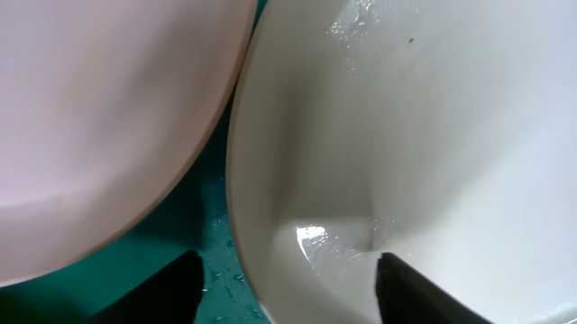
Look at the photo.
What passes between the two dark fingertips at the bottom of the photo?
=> The rim of the white dish on the right passes between them.
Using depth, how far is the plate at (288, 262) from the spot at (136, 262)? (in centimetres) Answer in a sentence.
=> As the crow flies, the plate at (288, 262) to the spot at (136, 262) is 5.5 cm.
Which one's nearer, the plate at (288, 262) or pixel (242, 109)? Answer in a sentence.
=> For the plate at (288, 262) versus pixel (242, 109), closer to the camera is pixel (242, 109).
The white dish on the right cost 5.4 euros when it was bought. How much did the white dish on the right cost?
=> It cost 5.4 euros.
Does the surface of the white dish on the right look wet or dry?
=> Wet
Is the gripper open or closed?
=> Open
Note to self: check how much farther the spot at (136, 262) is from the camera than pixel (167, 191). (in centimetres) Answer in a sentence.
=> The spot at (136, 262) is farther from the camera than pixel (167, 191) by 2.6 cm.
